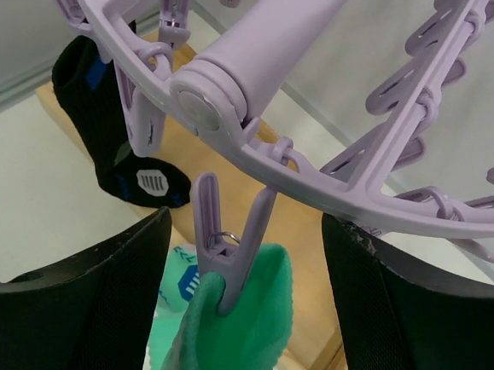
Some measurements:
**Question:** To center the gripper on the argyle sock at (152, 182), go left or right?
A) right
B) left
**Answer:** B

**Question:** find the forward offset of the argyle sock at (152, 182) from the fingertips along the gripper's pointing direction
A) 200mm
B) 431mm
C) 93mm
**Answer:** A

